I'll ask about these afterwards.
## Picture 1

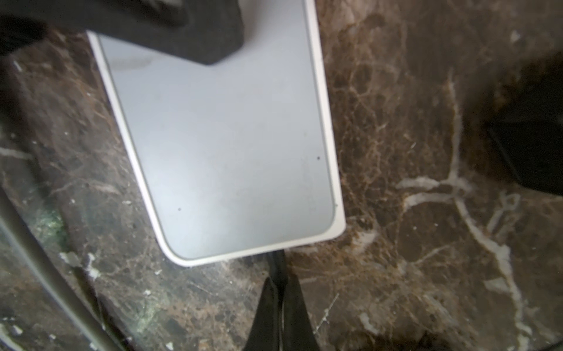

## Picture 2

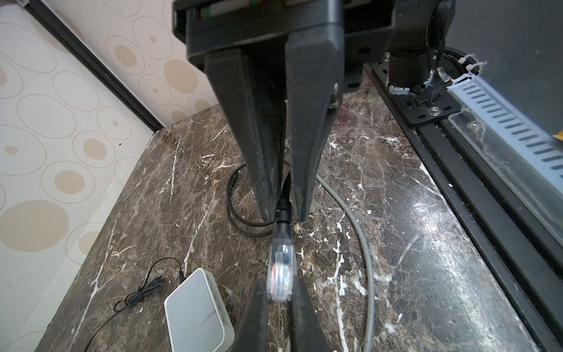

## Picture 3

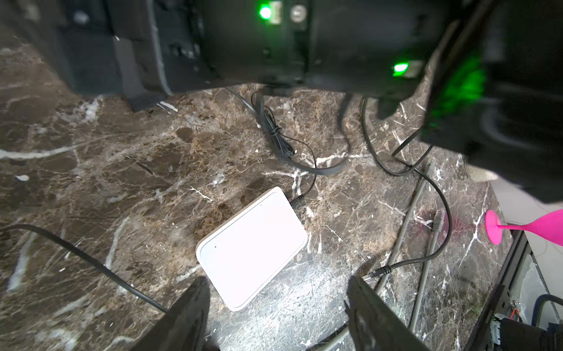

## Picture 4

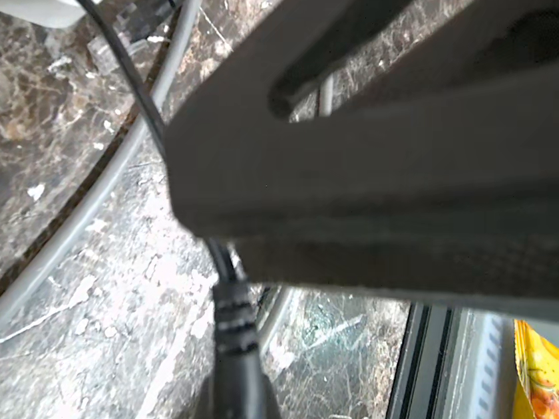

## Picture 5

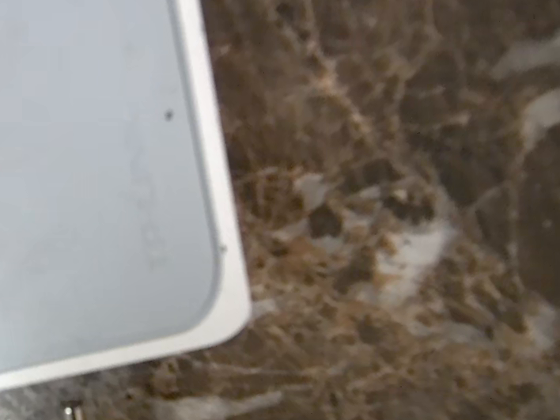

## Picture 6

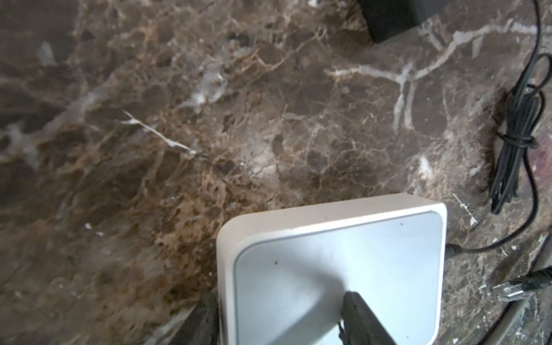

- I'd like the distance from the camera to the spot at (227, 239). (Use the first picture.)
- 7.4 centimetres
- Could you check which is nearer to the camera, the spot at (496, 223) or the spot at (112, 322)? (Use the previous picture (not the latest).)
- The spot at (112, 322)
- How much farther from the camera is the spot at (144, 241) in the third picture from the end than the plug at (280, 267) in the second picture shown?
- 7.3 centimetres
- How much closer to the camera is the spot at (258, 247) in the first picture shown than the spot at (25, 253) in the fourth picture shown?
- 5.8 centimetres
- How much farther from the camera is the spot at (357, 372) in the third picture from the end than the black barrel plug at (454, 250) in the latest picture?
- 10.3 centimetres
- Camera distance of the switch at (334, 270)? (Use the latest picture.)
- 9.2 centimetres
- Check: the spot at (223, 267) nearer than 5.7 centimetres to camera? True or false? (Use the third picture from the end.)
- False
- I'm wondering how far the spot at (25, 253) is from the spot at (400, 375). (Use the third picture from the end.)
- 22.3 centimetres
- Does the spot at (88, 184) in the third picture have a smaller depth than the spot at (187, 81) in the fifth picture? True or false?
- False
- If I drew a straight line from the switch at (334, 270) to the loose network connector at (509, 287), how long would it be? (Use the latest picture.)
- 16.3 centimetres
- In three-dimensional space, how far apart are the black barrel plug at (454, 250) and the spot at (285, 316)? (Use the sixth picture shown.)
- 12.7 centimetres
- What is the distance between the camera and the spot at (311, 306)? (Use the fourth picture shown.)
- 22.7 centimetres
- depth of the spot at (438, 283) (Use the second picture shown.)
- 20.0 centimetres
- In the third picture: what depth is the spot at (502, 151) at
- 6.9 centimetres
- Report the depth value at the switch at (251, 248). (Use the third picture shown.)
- 19.8 centimetres
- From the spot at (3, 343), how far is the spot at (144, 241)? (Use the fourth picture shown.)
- 5.2 centimetres
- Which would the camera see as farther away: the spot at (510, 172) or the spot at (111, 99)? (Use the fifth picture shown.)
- The spot at (510, 172)
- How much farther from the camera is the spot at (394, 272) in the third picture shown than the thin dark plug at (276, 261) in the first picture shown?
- 21.9 centimetres
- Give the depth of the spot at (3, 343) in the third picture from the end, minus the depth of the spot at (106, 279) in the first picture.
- 2.7 centimetres
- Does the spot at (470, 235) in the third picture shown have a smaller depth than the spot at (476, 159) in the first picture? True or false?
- False
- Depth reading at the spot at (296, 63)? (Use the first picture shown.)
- 6.4 centimetres
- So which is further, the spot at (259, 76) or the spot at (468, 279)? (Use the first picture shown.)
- The spot at (468, 279)
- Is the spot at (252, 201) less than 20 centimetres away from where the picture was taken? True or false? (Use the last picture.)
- True
